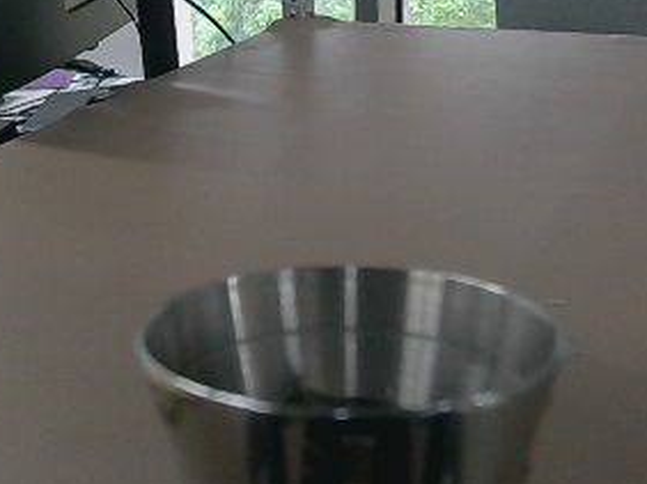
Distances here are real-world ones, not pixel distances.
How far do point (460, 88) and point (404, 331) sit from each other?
3.089ft

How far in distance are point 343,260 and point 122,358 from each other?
0.170 meters

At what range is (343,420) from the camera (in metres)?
0.103

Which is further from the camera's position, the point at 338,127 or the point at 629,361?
the point at 338,127

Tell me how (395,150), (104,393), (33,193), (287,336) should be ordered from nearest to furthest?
(287,336) → (104,393) → (33,193) → (395,150)

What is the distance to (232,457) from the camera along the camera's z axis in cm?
11.1

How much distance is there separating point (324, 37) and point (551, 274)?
72.6 centimetres

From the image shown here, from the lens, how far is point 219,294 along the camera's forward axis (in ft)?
0.420

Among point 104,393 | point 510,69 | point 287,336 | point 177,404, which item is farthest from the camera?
point 510,69

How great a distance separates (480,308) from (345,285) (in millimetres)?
17

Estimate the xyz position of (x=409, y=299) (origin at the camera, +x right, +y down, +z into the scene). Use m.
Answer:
(0.011, 0.007, 0.140)

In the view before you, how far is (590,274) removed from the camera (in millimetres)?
643

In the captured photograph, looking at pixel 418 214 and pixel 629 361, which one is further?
pixel 418 214

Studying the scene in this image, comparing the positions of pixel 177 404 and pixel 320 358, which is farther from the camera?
pixel 320 358

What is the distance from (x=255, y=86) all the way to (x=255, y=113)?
0.111m

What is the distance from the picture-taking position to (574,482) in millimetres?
456

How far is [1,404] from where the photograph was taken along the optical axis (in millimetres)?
520

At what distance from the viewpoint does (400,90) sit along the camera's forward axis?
3.461 feet

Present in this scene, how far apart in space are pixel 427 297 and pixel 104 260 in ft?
1.848

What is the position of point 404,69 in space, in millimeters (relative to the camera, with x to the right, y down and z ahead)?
(87, -184, 1138)

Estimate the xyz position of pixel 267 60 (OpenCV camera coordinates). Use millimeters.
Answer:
(-63, -205, 1193)

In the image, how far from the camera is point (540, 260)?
666mm

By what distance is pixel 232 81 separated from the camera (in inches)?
44.03
